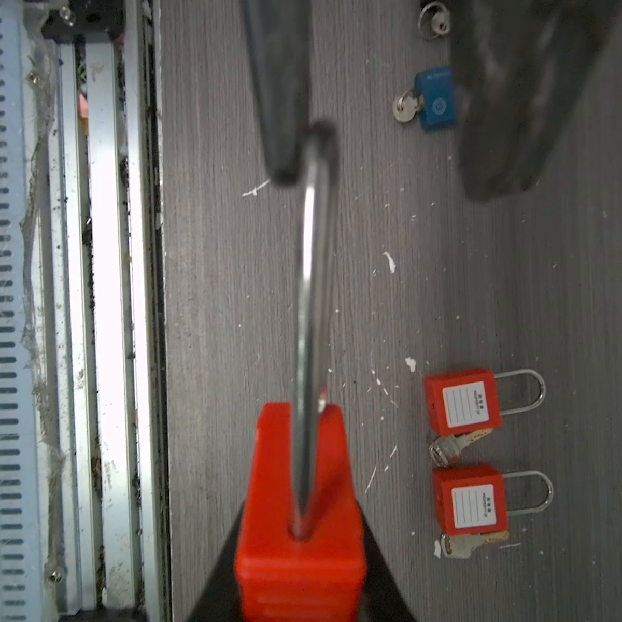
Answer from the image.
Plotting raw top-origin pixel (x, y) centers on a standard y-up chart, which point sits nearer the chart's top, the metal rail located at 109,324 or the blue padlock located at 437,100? The metal rail
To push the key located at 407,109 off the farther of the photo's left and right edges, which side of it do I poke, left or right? Right
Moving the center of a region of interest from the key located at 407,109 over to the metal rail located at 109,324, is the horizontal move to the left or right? Left
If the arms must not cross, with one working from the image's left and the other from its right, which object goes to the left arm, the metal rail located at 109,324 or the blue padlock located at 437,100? The metal rail
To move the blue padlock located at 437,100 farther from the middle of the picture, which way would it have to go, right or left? Right
